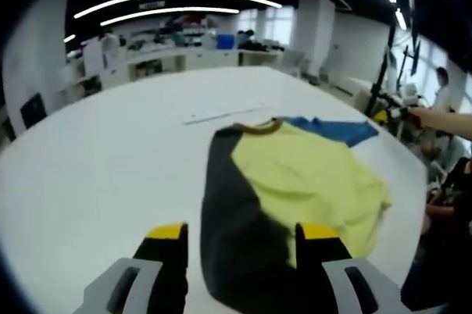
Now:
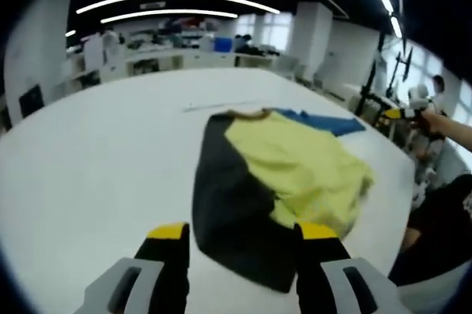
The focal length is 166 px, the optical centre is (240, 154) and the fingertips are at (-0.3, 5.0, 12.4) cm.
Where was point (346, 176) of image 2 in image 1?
[364, 199]
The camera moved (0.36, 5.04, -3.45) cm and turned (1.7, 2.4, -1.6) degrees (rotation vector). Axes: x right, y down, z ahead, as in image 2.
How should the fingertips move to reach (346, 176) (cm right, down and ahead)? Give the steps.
In image 1: (364, 199)
Lens distortion: too large to triangulate
Depth ≈ 25.0 cm
Right of the camera ≈ 18.8 cm
Down from the camera ≈ 3.8 cm
From the fingertips = (right, down, depth) − fingertips = (18.8, 3.8, 25.0) − (-0.3, 5.0, 12.4) = (19.1, -1.2, 12.6) cm
Would the fingertips close on that exact spot? no
